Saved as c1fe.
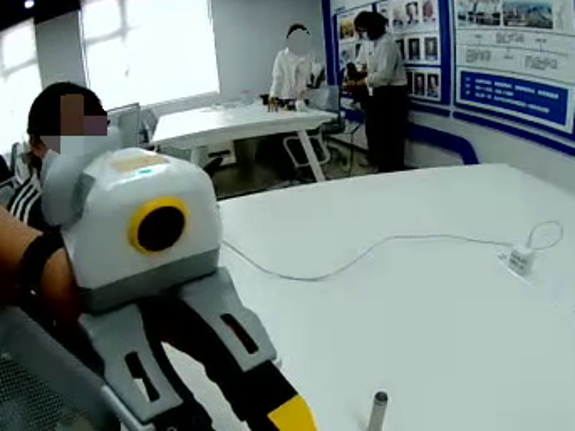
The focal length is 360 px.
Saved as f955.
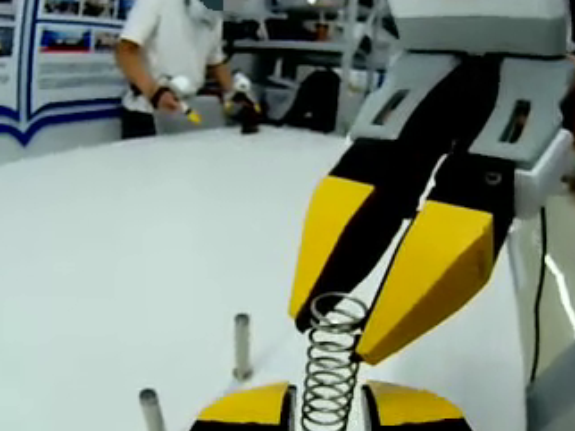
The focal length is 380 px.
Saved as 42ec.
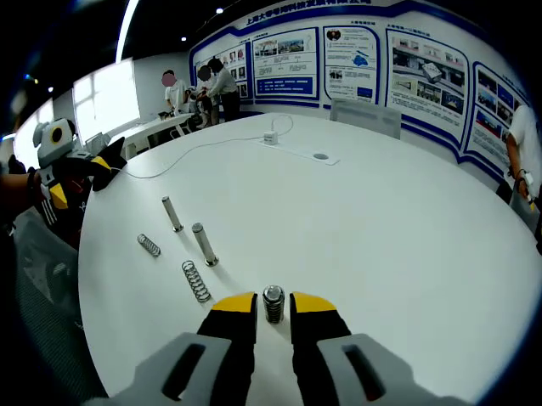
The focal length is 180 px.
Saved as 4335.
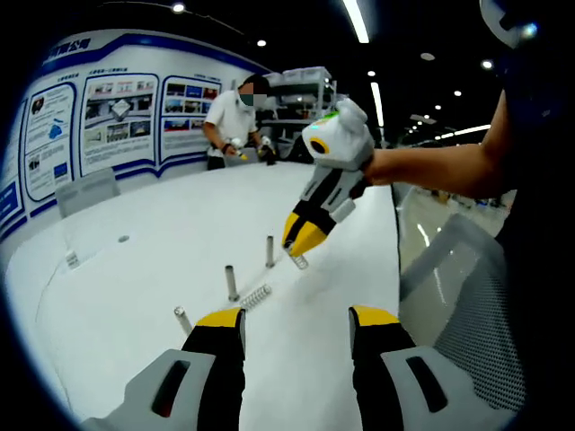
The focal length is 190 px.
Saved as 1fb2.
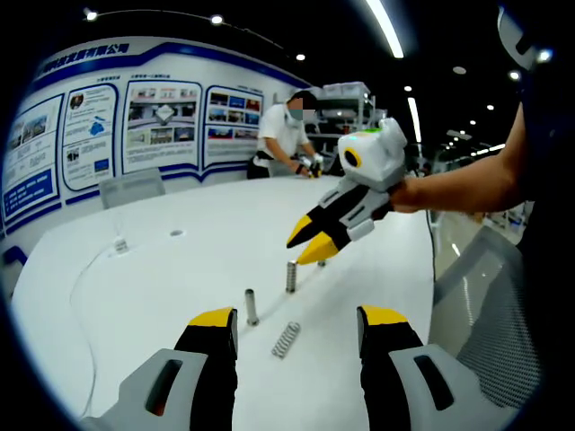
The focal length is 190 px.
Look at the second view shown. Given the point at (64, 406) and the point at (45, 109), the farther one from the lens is the point at (45, 109).
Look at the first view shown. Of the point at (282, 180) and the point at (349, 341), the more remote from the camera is the point at (282, 180).
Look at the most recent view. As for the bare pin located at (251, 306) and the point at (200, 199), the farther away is the point at (200, 199).
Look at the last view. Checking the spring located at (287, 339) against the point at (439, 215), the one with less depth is the spring located at (287, 339).
